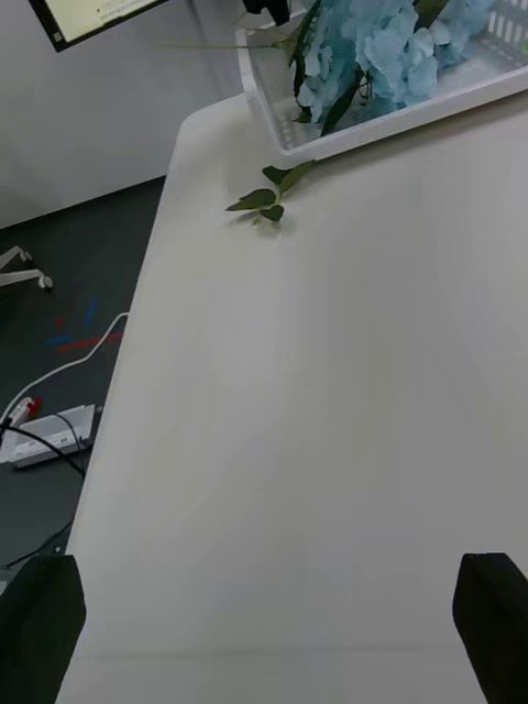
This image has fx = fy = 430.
Input: The ruffled sky-blue clusters at pixel (380, 55) is how far from the camera?
Output: about 47.9 centimeters
Input: What is the distance between the camera and pixel (248, 620)?
Output: about 25.7 centimeters
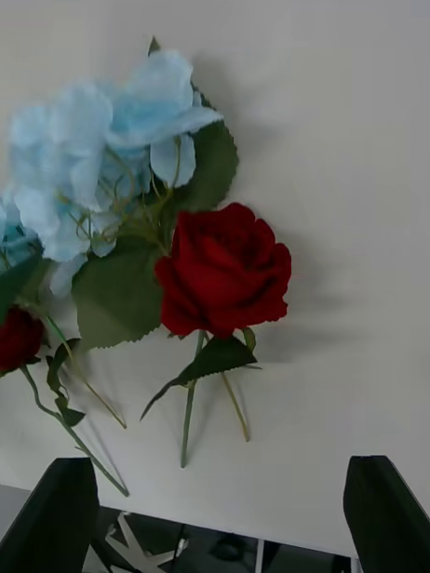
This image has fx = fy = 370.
Input: The blue hydrangea at pixel (106, 155) is how far from the camera?
Output: about 20.6 centimeters
Input: What is the distance between the camera and pixel (151, 86)?
Output: about 18.0 centimeters
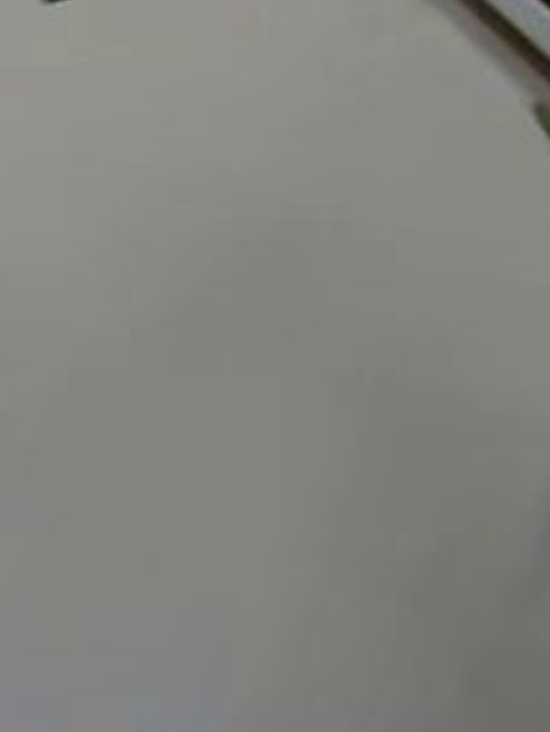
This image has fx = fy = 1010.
Input: Pixel (512, 303) is how far from the camera?
Output: about 56.4 centimeters
Input: What is the distance between the camera and pixel (512, 464)?
Output: about 49.1 centimeters
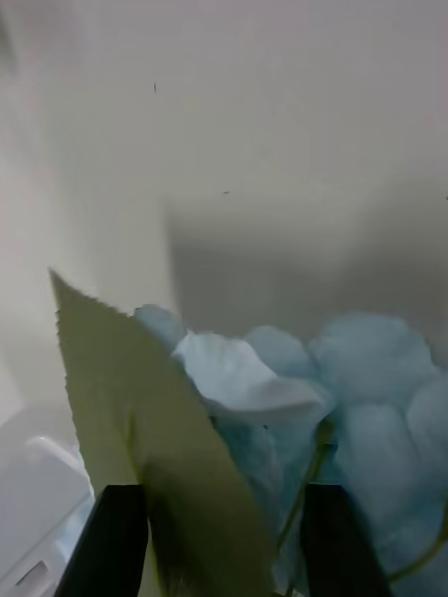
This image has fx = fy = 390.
Input: Pixel (30, 408) is how far from the camera?
Output: about 29.8 centimeters
Input: What is the distance between the camera and pixel (175, 45)?
Output: about 9.7 centimeters
